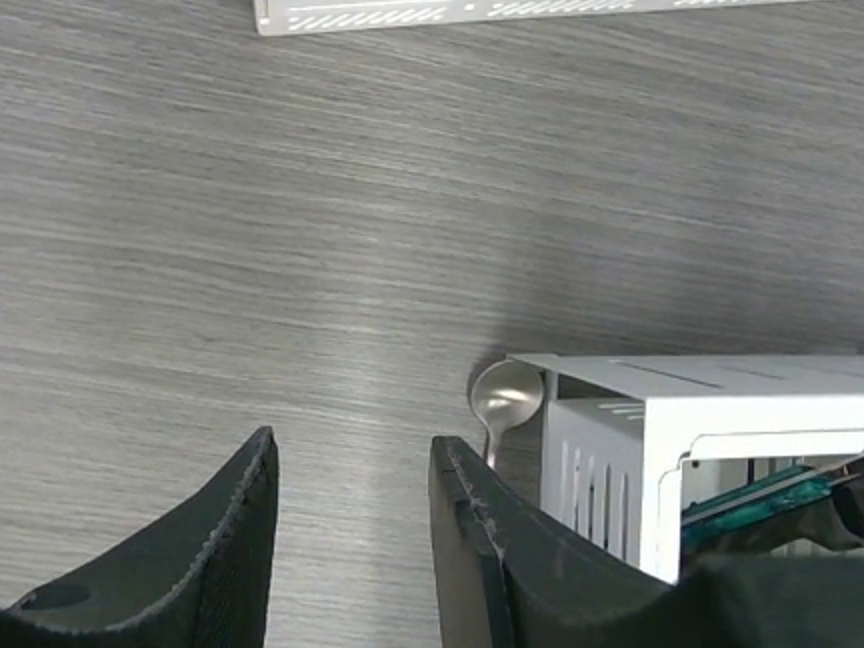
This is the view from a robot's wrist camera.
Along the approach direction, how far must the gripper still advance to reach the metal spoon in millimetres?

116 mm

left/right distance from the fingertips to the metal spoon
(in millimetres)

right 58 mm

